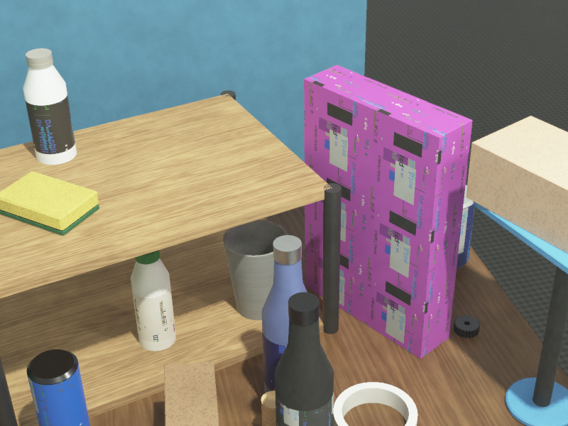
distance from the sponge at (47, 202) to the bottle at (304, 369) is roughly 34.8 cm
The sponge at (47, 202) has a depth from the camera of 101.8 cm.
Of the bottle at (304, 369) and the spot at pixel (529, 417), the camera is farther from the spot at pixel (529, 417).
